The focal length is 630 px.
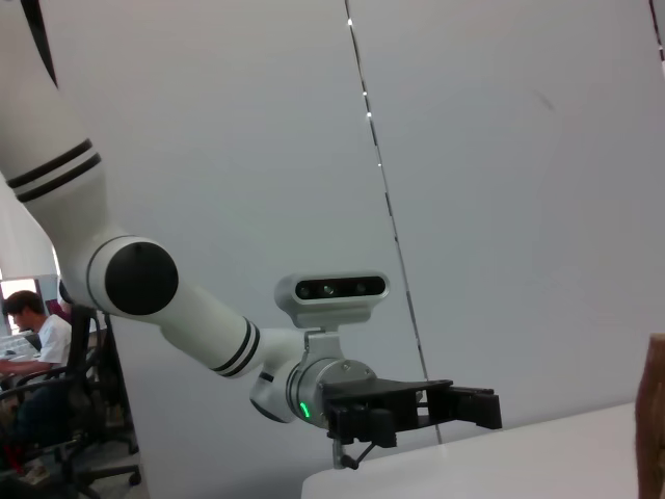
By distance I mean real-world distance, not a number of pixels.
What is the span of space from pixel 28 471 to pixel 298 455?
1.963m

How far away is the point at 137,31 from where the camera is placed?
29.80 inches

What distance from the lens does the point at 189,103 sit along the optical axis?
76.7 cm

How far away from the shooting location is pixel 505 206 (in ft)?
2.672

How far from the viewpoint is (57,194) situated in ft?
1.376

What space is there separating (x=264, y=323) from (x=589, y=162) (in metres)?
0.467

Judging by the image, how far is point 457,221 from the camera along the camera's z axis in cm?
80.9

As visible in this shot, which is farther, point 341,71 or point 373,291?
point 341,71

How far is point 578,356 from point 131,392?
22.42 inches

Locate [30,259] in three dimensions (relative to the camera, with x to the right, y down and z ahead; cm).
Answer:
(-131.5, 3.6, 270.4)

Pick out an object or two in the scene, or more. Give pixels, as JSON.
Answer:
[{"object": "person", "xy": [54, 339]}]

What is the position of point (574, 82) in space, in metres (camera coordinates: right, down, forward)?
(0.301, -0.216, 0.816)

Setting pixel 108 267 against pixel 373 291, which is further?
pixel 373 291

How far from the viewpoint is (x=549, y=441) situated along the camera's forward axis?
30.49 inches

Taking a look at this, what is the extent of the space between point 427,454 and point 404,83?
1.530ft

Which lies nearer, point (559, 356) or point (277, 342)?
point (277, 342)

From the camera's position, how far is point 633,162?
825 mm

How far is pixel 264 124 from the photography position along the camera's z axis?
2.550 feet
